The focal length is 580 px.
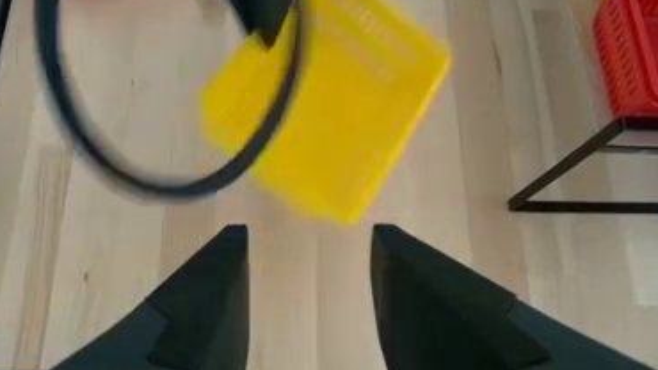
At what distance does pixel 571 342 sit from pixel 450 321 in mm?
13

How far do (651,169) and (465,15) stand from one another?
240mm

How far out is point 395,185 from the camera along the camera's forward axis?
1.857 feet

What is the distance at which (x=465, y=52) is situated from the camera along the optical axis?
62.7cm

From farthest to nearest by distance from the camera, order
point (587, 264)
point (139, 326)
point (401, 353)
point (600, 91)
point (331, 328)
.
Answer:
point (587, 264)
point (331, 328)
point (600, 91)
point (401, 353)
point (139, 326)

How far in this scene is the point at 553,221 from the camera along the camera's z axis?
57.7 centimetres

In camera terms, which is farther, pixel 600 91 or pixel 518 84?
pixel 518 84

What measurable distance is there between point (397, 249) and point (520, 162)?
20.91 inches

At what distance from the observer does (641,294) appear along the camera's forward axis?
564 mm

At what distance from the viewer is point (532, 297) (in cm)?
54.8

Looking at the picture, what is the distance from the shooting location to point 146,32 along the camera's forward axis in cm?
58.5

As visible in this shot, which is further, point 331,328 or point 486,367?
point 331,328

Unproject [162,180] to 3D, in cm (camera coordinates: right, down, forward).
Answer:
(-16.0, -0.4, 53.2)

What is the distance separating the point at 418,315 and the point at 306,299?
44.2cm

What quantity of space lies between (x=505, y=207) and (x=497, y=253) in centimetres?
4.7

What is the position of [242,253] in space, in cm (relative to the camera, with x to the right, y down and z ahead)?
(-1.3, 1.0, 8.7)

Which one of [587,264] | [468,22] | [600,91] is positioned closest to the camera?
[600,91]

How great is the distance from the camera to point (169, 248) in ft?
1.68

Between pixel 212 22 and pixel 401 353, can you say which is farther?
pixel 212 22

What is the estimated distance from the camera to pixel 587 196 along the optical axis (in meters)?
0.59

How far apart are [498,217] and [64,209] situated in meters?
0.41

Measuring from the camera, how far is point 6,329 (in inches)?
18.32

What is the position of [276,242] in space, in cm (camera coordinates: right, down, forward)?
(-5.0, 5.3, 52.9)
